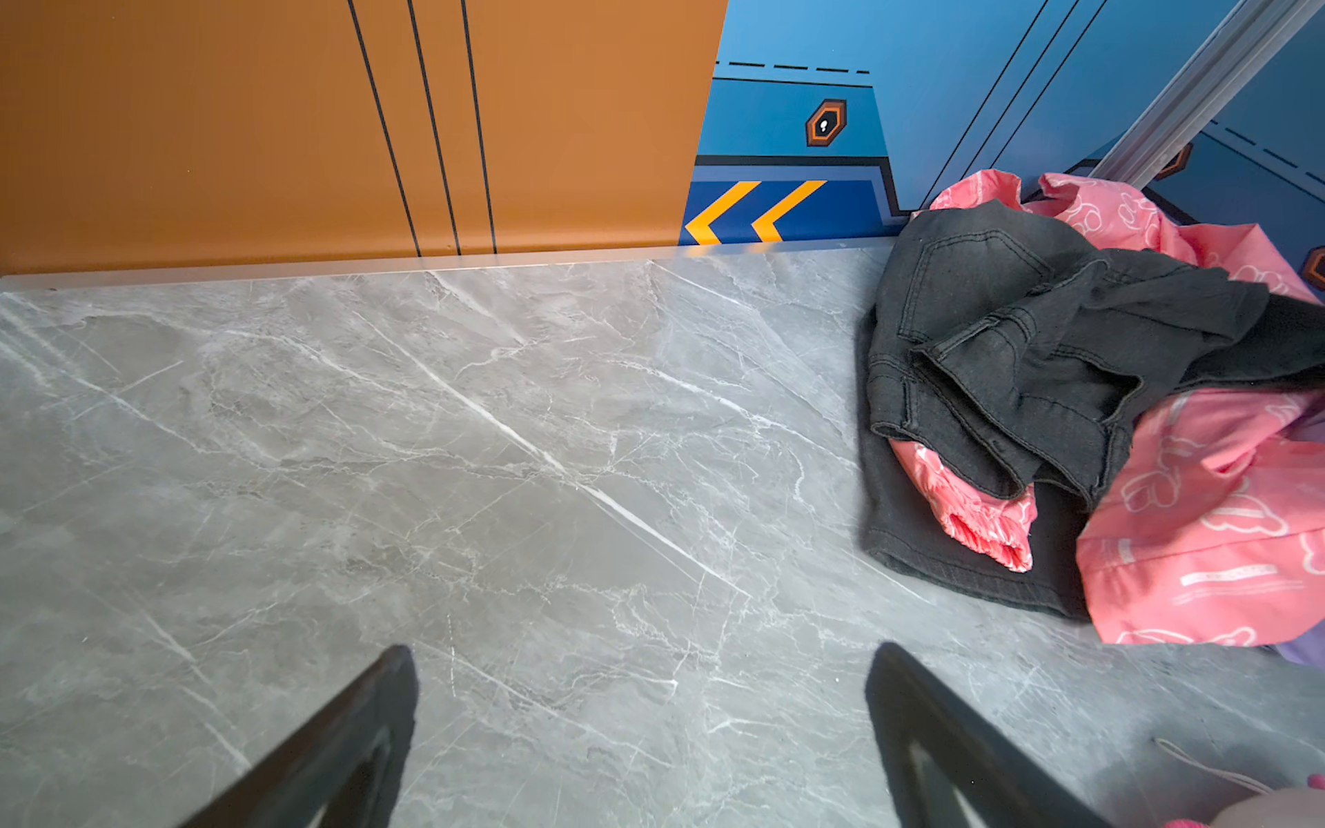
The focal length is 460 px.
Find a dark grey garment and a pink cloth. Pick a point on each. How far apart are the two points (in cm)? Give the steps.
Dark grey garment: pixel (1037, 334), depth ≈ 36.9 cm
Pink cloth: pixel (1170, 564), depth ≈ 29.2 cm
Difference across the image ≈ 14.8 cm
Depth difference = 36.9 - 29.2 = 7.7 cm
Total distance = sqrt(difference across the image^2 + depth difference^2) = sqrt(14.8^2 + 7.7^2) = 16.7 cm
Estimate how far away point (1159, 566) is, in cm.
29.4
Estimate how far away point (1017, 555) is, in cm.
32.0
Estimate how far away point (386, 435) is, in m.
0.328
